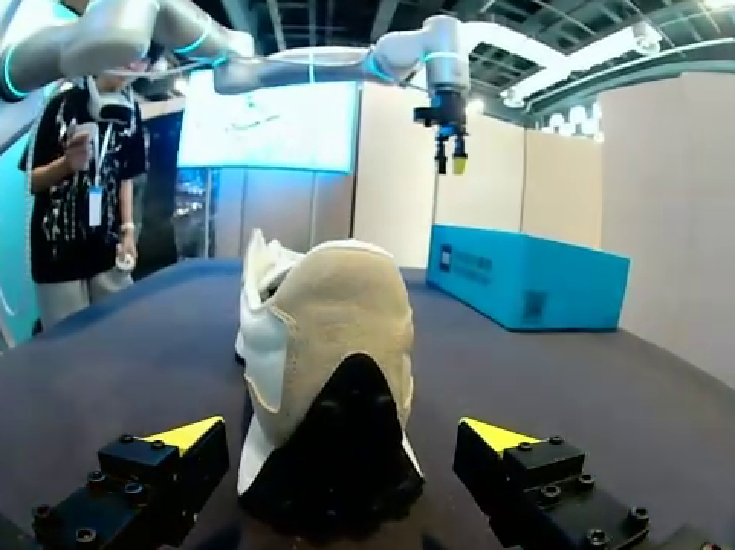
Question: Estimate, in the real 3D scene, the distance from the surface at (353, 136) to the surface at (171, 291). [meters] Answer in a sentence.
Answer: A string stretched from the surface at (353, 136) to the surface at (171, 291) would measure 1.610 meters.

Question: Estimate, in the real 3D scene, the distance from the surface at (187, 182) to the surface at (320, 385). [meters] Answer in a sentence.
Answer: A string stretched from the surface at (187, 182) to the surface at (320, 385) would measure 2.383 meters.

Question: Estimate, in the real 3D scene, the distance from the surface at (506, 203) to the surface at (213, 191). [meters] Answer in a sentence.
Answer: A string stretched from the surface at (506, 203) to the surface at (213, 191) would measure 2.260 meters.

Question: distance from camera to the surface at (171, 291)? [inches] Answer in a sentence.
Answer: Looking through the camera, the surface at (171, 291) is about 19.0 inches away.

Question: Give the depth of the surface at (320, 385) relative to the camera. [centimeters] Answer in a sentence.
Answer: The z-distance from the camera to the surface at (320, 385) is 10.5 centimeters.

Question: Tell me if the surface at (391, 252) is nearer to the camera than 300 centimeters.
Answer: Yes.

